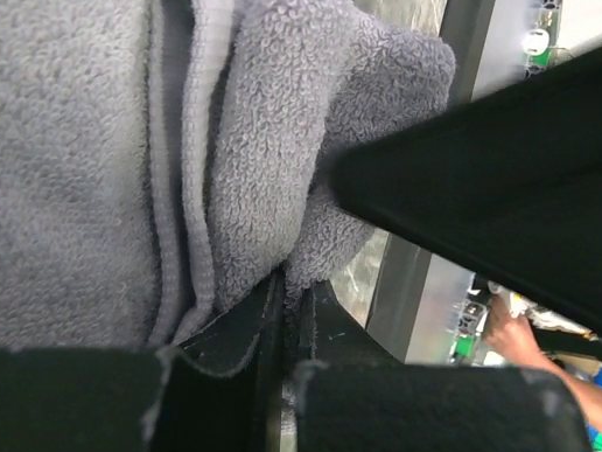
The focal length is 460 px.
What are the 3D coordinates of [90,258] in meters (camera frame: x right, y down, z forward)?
(-0.045, 0.007, 0.099)

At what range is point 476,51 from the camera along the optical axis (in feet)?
1.16

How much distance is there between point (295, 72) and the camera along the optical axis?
10.0cm

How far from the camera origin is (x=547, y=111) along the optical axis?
0.09 m

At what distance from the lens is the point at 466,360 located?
0.85 meters

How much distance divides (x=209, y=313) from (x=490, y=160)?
79mm

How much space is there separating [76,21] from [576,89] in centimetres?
9.8

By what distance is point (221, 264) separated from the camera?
0.383ft

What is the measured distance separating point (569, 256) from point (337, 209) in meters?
0.06

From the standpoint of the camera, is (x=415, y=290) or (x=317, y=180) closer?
(x=317, y=180)

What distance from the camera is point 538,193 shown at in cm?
9.6

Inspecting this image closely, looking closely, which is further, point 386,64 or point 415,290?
point 415,290

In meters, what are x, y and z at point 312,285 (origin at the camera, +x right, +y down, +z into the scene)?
(0.003, 0.016, 0.121)

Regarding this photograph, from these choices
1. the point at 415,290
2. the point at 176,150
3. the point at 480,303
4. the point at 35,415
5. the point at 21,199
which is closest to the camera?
the point at 35,415

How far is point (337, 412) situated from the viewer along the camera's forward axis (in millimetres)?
31

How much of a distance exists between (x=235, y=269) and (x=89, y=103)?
51mm

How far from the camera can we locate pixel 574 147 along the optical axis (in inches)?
3.65

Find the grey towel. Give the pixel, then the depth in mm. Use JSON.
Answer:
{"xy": [85, 146], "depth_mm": 91}
